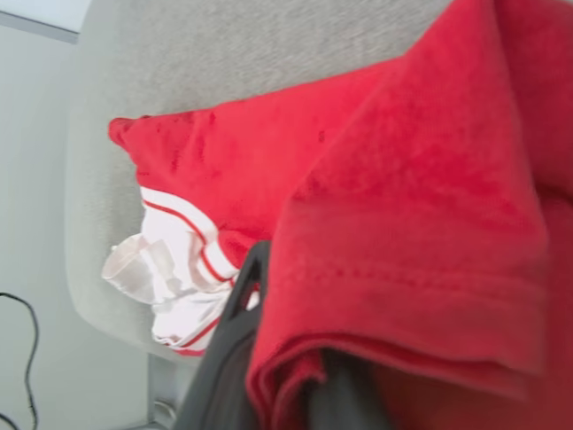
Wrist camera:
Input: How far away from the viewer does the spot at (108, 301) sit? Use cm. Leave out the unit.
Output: 46.0
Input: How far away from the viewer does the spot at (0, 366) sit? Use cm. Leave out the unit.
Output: 88.4
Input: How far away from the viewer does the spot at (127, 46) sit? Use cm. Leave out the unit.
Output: 45.4
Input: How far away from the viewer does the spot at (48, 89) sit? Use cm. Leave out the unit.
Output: 106.8
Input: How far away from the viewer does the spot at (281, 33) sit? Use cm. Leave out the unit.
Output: 23.9
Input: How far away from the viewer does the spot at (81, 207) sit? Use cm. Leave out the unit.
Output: 56.6
